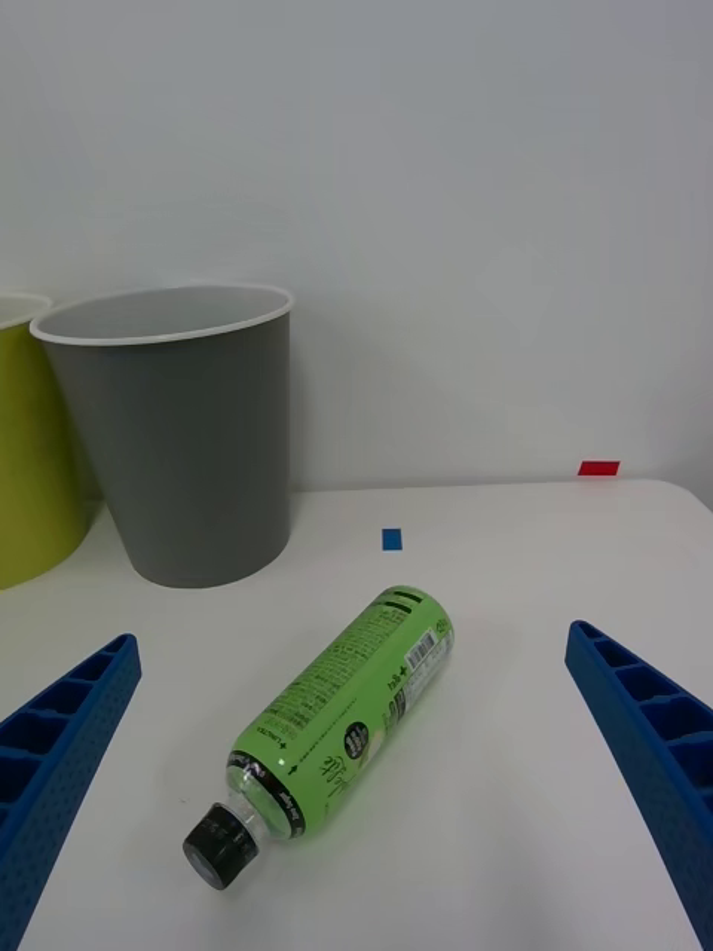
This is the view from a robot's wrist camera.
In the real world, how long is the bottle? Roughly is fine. about 8 inches
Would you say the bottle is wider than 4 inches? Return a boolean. false
